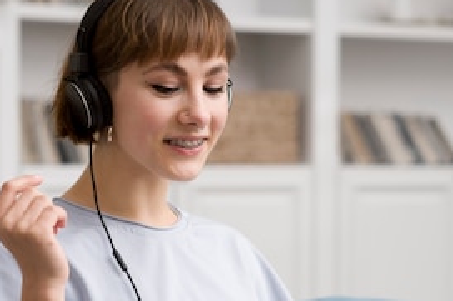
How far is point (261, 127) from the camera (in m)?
4.664
